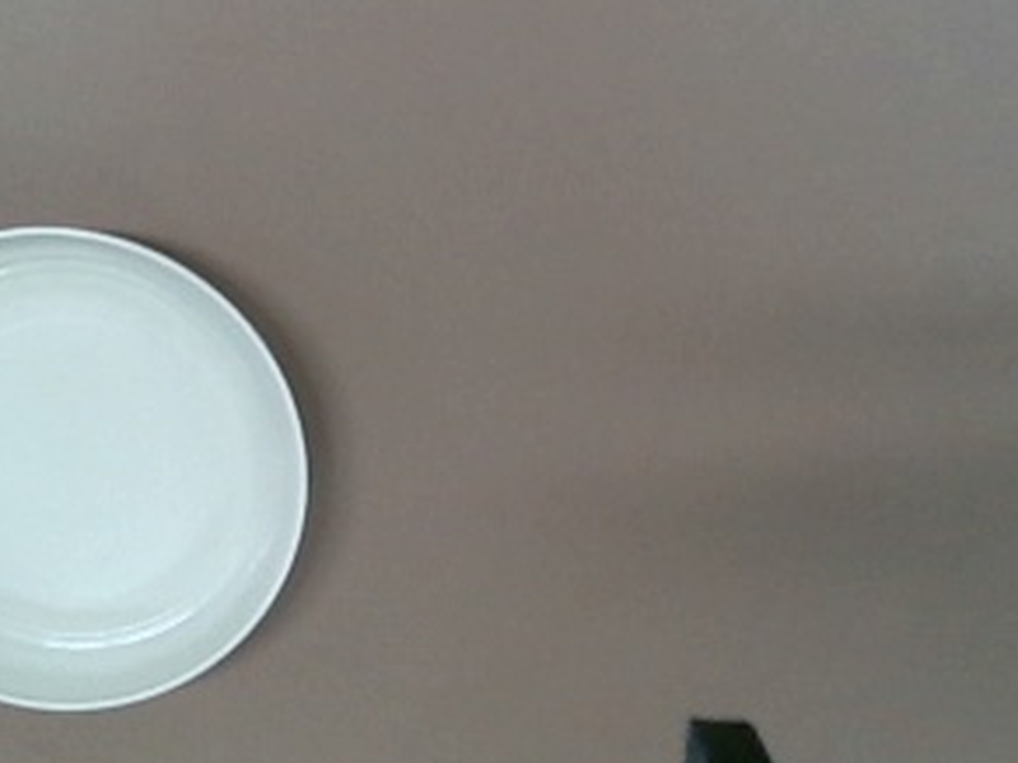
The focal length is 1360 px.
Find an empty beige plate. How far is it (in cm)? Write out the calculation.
Position in the image: (61, 467)
Opposite edges: (55, 229), (55, 708)
Apparent size = 708 − 229 = 479 px
Actual size ≈ 19.8 cm
Depth = focal length × actual size / apparent size = 1360 × 19.8 / 479 = 56.2 cm
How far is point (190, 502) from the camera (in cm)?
55.3
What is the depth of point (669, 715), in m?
0.569
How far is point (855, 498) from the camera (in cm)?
55.2
